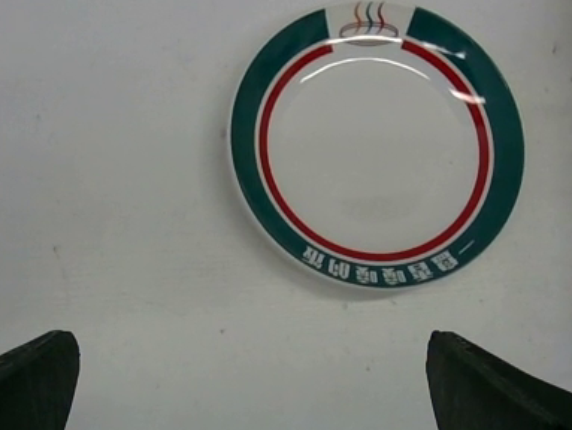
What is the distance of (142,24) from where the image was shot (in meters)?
0.422

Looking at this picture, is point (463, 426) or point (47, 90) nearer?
point (463, 426)

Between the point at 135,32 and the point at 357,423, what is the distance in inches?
12.18

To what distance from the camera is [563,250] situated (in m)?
0.422

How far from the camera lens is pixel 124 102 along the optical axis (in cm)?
40.8

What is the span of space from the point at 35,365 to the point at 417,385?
314 mm

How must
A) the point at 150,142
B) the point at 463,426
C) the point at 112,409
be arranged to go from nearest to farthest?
the point at 463,426
the point at 112,409
the point at 150,142

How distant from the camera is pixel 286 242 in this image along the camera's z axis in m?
0.375

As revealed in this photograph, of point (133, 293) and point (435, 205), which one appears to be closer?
point (133, 293)

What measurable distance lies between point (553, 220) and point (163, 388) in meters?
0.299

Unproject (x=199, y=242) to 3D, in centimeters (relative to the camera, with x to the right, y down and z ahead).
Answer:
(-5.8, 1.9, 39.2)

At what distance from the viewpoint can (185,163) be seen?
15.86 inches

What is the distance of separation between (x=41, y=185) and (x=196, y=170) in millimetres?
103

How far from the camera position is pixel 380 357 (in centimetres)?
38.9

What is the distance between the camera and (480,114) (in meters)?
0.416

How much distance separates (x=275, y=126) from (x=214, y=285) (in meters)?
0.116

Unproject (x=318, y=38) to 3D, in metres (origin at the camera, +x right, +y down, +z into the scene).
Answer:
(0.022, -0.120, 0.416)

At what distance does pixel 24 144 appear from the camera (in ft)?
1.290

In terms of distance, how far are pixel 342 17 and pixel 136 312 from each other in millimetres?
244

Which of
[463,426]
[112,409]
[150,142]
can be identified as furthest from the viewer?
[150,142]

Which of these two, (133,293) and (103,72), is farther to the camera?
(103,72)

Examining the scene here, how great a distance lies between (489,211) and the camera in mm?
397

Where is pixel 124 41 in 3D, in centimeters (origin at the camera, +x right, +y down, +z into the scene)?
(-11.3, -12.0, 41.8)
